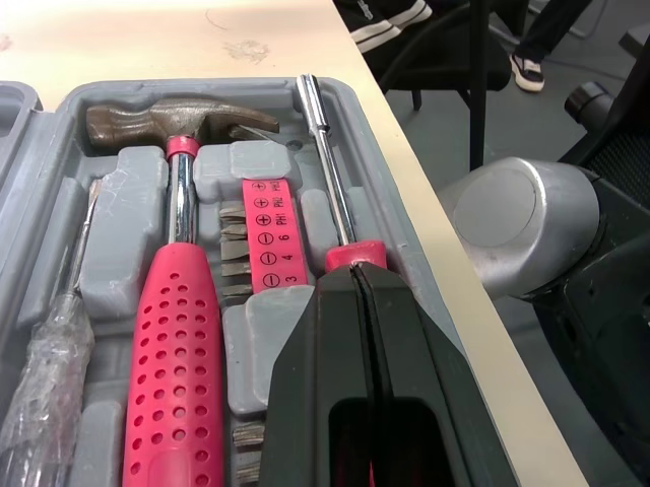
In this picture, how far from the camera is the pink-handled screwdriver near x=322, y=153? 0.150 meters
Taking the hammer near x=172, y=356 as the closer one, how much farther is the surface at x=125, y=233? 0.026 meters
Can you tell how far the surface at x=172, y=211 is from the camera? 0.130 meters
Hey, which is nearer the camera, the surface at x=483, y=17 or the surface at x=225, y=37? the surface at x=225, y=37
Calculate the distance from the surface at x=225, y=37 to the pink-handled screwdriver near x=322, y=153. 0.144 meters
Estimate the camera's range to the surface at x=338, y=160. 0.159 meters
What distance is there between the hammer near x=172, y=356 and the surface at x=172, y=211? 0.054 meters
